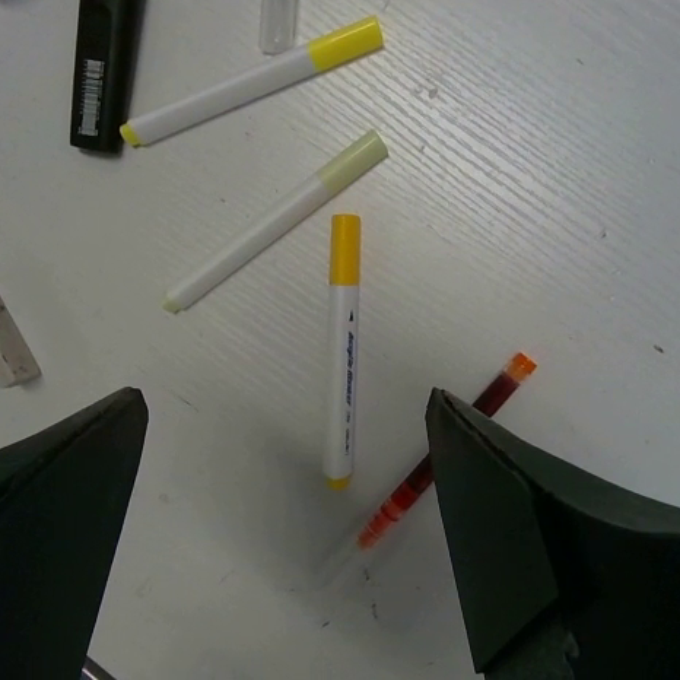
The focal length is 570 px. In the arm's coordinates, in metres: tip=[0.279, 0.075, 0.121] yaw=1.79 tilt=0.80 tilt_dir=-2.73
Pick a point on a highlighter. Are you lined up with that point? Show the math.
Highlighter: at (110, 2)
Where the gripper would land, going straight down: (344, 352)
Gap right in the image ≈ -0.103 m
Gap up in the image ≈ 0.151 m
Image right, in the arm's axes = (cos(yaw), sin(yaw)) = (cos(1.79), sin(1.79)) = (-0.217, 0.976)
Image up, in the arm's axes = (-sin(yaw), cos(yaw)) = (-0.976, -0.217)
Move = gap right × image right + gap up × image up = -0.103 × (-0.217, 0.976) + 0.151 × (-0.976, -0.217) = (-0.125, -0.133) m
Goal = tip + move = (0.279, 0.075) + (-0.125, -0.133) = (0.154, -0.058) m
Length of the move = √((-0.125)² + (-0.133)²) = 0.183 m
Lined up (within 0.02 m)? 0.183 ≥ 0.02, so no
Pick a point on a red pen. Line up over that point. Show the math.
Red pen: at (521, 365)
Where the gripper would land, going straight down: (344, 352)
Gap right in the image ≈ 0.075 m
Gap up in the image ≈ -0.004 m
Image right, in the arm's axes = (cos(yaw), sin(yaw)) = (cos(1.79), sin(1.79)) = (-0.217, 0.976)
Image up, in the arm's axes = (-sin(yaw), cos(yaw)) = (-0.976, -0.217)
Move = gap right × image right + gap up × image up = 0.075 × (-0.217, 0.976) + (-0.004) × (-0.976, -0.217) = (-0.012, 0.074) m
Goal = tip + move = (0.279, 0.075) + (-0.012, 0.074) = (0.267, 0.149) m
Length of the move = √((-0.012)² + 0.074²) = 0.075 m
Lined up already (within 0.02 m)? 0.075 ≥ 0.02, so no
